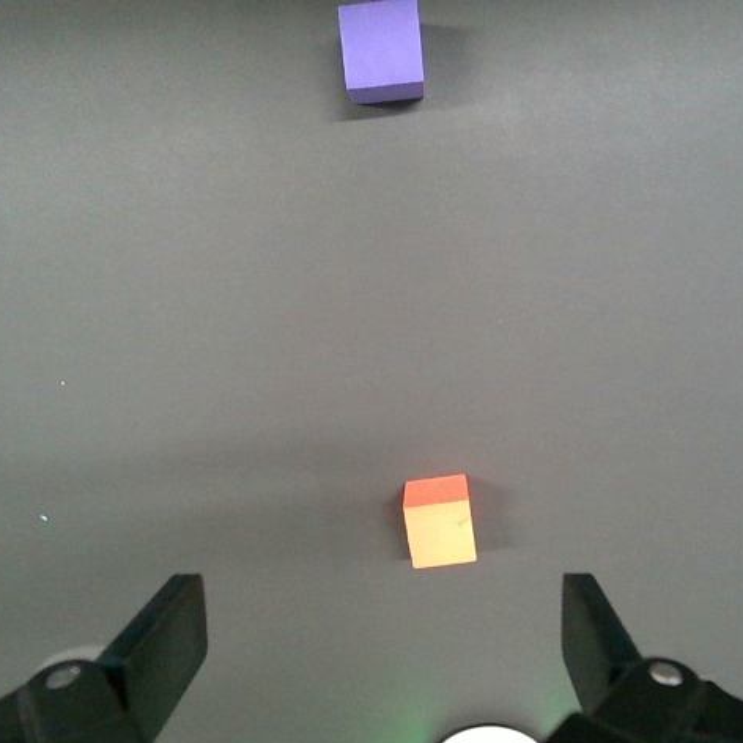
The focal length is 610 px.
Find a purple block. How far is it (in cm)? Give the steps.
Position in the image: (381, 32)
Edges: (343, 55), (420, 47)
Size in the image = sqrt((420 - 343)**2 + (55 - 47)**2) = 77 px
True size ~ 6.0 cm
Distance = focal length * true size / size in the image = 610 * 6.0 / 77 = 47.5 cm
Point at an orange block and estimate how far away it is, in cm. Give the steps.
Position in the image: (436, 502)
Edges: (433, 479), (444, 563)
Size in the image = sqrt((444 - 433)**2 + (563 - 479)**2) = 85 px
True size ~ 8.0 cm
Distance = focal length * true size / size in the image = 610 * 8.0 / 85 = 57.4 cm
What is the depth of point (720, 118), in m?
0.521
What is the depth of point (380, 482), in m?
0.610
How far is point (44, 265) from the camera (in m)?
0.568
